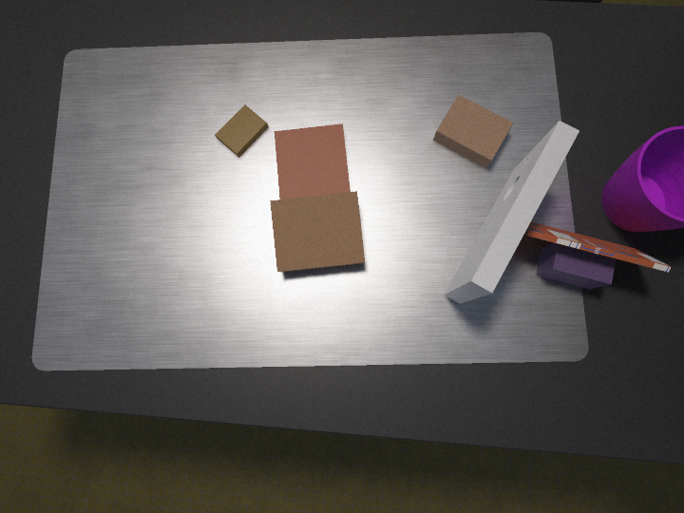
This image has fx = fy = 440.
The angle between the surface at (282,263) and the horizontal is 8°.
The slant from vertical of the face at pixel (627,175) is 6°.
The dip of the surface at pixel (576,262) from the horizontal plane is 0°.
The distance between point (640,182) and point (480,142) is 17.0 cm.
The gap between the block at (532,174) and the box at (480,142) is 3.0 cm.
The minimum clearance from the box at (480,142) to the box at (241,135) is 20.9 cm.
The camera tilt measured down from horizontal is 79°.
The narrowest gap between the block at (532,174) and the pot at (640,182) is 7.5 cm.
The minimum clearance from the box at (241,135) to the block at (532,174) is 29.5 cm.
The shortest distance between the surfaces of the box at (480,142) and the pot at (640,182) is 12.7 cm.
